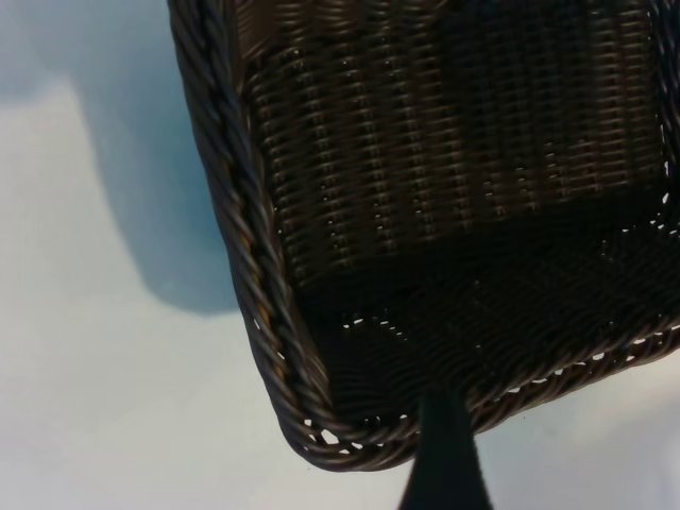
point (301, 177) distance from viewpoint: 267 millimeters
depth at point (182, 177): 260 millimeters
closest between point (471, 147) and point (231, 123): point (231, 123)
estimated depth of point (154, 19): 243 millimeters
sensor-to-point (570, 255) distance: 304 millimeters
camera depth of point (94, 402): 265 millimeters
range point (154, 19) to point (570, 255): 240 millimeters
